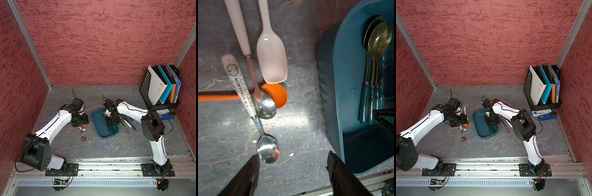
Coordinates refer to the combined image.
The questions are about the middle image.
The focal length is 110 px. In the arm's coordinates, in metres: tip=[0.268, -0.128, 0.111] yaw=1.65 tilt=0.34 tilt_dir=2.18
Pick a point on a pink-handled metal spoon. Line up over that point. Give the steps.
Pink-handled metal spoon: at (255, 81)
Going straight down, the gripper lands at: (277, 111)
Offset right in the image ≈ -0.029 m
Offset up in the image ≈ 0.050 m
Image right, in the arm's axes = (cos(yaw), sin(yaw)) = (cos(1.65), sin(1.65)) = (-0.079, 0.997)
Image up, in the arm's axes = (-sin(yaw), cos(yaw)) = (-0.997, -0.079)
Move = offset right · image right + offset up · image up = -0.029 · (-0.079, 0.997) + 0.050 · (-0.997, -0.079) = (-0.048, -0.033) m
Goal = tip + move = (0.268, -0.128) + (-0.048, -0.033) = (0.220, -0.161) m
Length of the move = √((-0.048)² + (-0.033)²) = 0.058 m
Already lined up (within 0.02 m)? 0.058 ≥ 0.02, so no
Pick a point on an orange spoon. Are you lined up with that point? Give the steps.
Orange spoon: at (274, 95)
Going straight down, the gripper lands at: (277, 111)
Offset right in the image ≈ -0.005 m
Offset up in the image ≈ 0.030 m
Image right, in the arm's axes = (cos(yaw), sin(yaw)) = (cos(1.65), sin(1.65)) = (-0.079, 0.997)
Image up, in the arm's axes = (-sin(yaw), cos(yaw)) = (-0.997, -0.079)
Move = offset right · image right + offset up · image up = -0.005 · (-0.079, 0.997) + 0.030 · (-0.997, -0.079) = (-0.030, -0.007) m
Goal = tip + move = (0.268, -0.128) + (-0.030, -0.007) = (0.238, -0.135) m
Length of the move = √((-0.030)² + (-0.007)²) = 0.031 m
Lined up (within 0.02 m)? 0.031 ≥ 0.02, so no
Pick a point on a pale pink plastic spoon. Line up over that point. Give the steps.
Pale pink plastic spoon: at (271, 59)
Going straight down, the gripper lands at: (277, 111)
Offset right in the image ≈ -0.006 m
Offset up in the image ≈ 0.078 m
Image right, in the arm's axes = (cos(yaw), sin(yaw)) = (cos(1.65), sin(1.65)) = (-0.079, 0.997)
Image up, in the arm's axes = (-sin(yaw), cos(yaw)) = (-0.997, -0.079)
Move = offset right · image right + offset up · image up = -0.006 · (-0.079, 0.997) + 0.078 · (-0.997, -0.079) = (-0.077, -0.012) m
Goal = tip + move = (0.268, -0.128) + (-0.077, -0.012) = (0.191, -0.140) m
Length of the move = √((-0.077)² + (-0.012)²) = 0.078 m
Already lined up (within 0.02 m)? 0.078 ≥ 0.02, so no
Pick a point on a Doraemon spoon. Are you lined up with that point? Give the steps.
Doraemon spoon: at (247, 95)
Going straight down, the gripper lands at: (277, 111)
Offset right in the image ≈ -0.040 m
Offset up in the image ≈ 0.035 m
Image right, in the arm's axes = (cos(yaw), sin(yaw)) = (cos(1.65), sin(1.65)) = (-0.079, 0.997)
Image up, in the arm's axes = (-sin(yaw), cos(yaw)) = (-0.997, -0.079)
Move = offset right · image right + offset up · image up = -0.040 · (-0.079, 0.997) + 0.035 · (-0.997, -0.079) = (-0.032, -0.043) m
Goal = tip + move = (0.268, -0.128) + (-0.032, -0.043) = (0.236, -0.171) m
Length of the move = √((-0.032)² + (-0.043)²) = 0.054 m
Lined up (within 0.02 m)? 0.054 ≥ 0.02, so no
